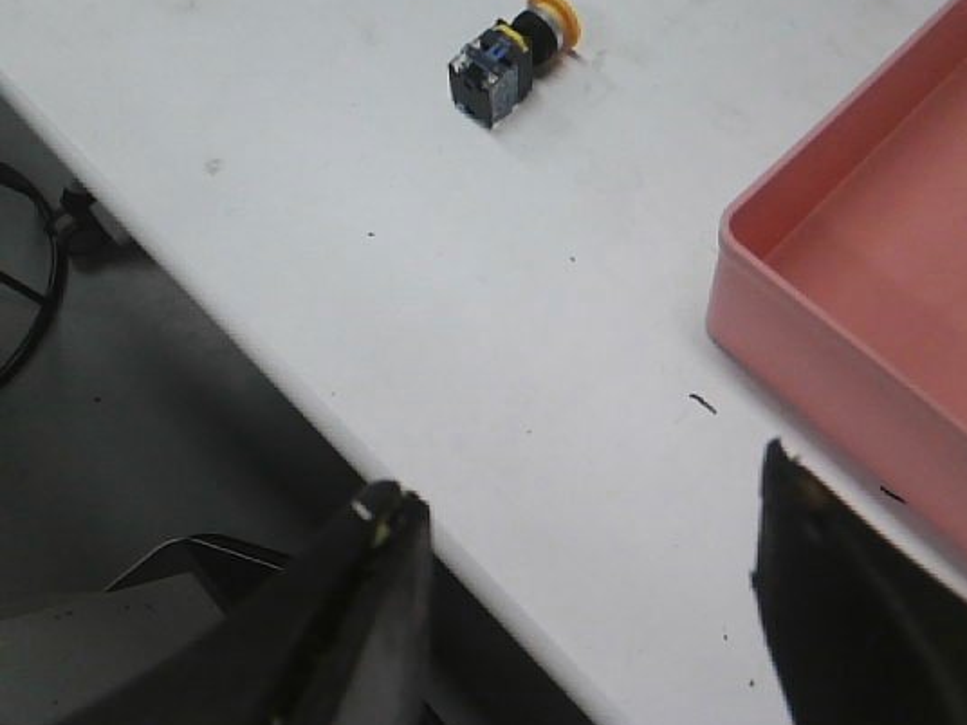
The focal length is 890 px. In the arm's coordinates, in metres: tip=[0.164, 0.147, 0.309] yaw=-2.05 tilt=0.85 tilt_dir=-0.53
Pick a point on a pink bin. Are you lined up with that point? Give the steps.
Pink bin: at (935, 276)
Spot straight below the gripper: (551, 699)
Error right in the image: about 0.200 m
Error up in the image: about 0.199 m
Image right, in the arm's axes = (cos(yaw), sin(yaw)) = (cos(-2.05), sin(-2.05)) = (-0.461, -0.887)
Image up, in the arm's axes = (-sin(yaw), cos(yaw)) = (0.887, -0.461)
Move = error right * image right + error up * image up = 0.200 * (-0.461, -0.887) + 0.199 * (0.887, -0.461) = (0.084, -0.269) m
New position = tip + move = (0.164, 0.147) + (0.084, -0.269) = (0.248, -0.122) m
Length of the move = sqrt(0.084^2 + (-0.269)^2) = 0.282 m
Lined up (within 0.02 m)? 0.282 >= 0.02, so no
